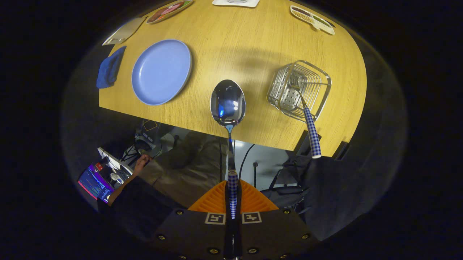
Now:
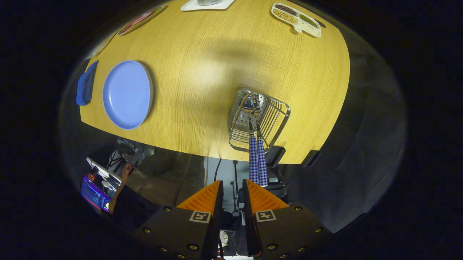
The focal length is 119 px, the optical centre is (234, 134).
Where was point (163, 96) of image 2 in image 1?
[201, 72]
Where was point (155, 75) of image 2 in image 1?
[195, 53]
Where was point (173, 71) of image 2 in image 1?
[213, 50]
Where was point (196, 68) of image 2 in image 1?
[237, 49]
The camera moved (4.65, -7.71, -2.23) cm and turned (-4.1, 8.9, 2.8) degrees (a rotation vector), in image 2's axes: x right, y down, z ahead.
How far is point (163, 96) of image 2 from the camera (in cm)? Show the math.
Same point in image 1: (201, 72)
Lens distortion: too large to triangulate
Estimated depth ≈ 23.5 cm
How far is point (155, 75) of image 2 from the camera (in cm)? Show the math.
Same point in image 1: (195, 53)
Lens distortion: too large to triangulate
Estimated depth ≈ 20.3 cm
